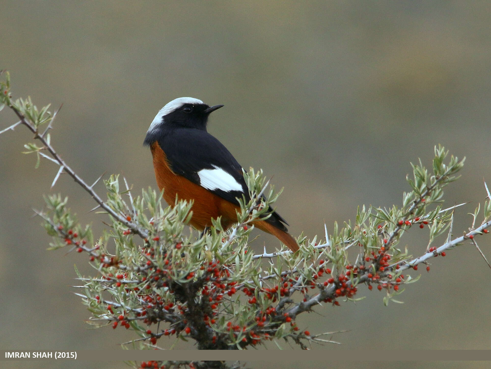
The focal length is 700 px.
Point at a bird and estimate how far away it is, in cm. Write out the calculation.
Pixel: (202, 168)
Edge pixels: (156, 115), (292, 251)
Apparent size = √((292 − 156)² + (251 − 115)²) = 192 px
Physical size ≈ 14.3 cm
Depth = focal length × physical size ÷ apparent size = 700 × 14.3 ÷ 192 = 52.1 cm
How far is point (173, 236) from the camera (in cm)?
34.5
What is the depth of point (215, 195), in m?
0.500
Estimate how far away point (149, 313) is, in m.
0.362
